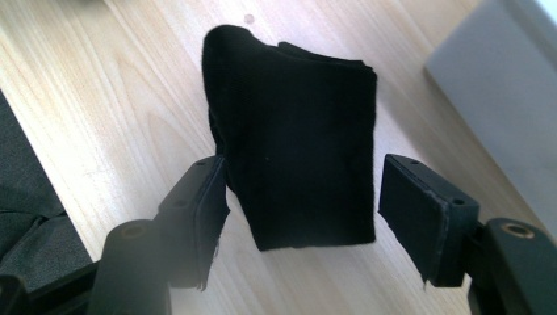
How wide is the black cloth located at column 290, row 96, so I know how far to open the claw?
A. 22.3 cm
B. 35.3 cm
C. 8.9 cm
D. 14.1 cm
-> C
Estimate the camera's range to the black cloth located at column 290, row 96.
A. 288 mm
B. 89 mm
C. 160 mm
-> C
